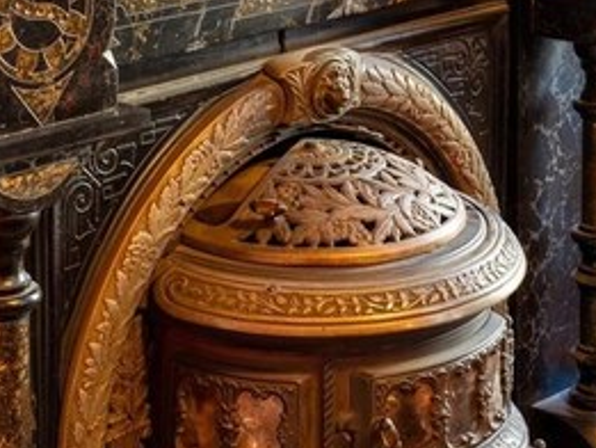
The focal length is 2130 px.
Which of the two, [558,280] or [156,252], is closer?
[156,252]

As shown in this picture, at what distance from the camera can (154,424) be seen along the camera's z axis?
8.27ft

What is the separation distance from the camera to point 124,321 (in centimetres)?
243

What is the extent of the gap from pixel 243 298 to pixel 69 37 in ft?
1.42

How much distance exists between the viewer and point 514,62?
118 inches

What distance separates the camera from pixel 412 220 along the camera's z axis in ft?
8.31

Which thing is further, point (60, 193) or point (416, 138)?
point (416, 138)

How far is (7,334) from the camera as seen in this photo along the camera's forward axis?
7.19ft

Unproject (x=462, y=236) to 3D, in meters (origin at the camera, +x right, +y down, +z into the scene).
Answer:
(0.20, 0.02, 2.58)

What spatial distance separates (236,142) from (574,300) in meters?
0.89

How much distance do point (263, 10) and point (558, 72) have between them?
670mm

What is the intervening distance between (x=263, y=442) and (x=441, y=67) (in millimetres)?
667

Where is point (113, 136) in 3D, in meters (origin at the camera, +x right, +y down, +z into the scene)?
(-0.19, -0.09, 2.18)

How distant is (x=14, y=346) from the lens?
2.20 meters

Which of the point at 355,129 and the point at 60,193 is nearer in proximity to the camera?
the point at 60,193

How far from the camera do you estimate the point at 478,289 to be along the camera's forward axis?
251 centimetres

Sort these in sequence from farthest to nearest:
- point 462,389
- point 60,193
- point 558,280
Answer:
point 558,280 → point 462,389 → point 60,193

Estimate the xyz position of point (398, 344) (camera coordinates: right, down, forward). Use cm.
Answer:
(12, 14, 248)

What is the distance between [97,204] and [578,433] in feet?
3.23

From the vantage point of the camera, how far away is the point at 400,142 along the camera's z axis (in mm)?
2800

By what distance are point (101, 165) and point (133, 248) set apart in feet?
0.33

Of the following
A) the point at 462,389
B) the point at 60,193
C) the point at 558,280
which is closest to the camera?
the point at 60,193

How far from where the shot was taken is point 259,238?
249 cm
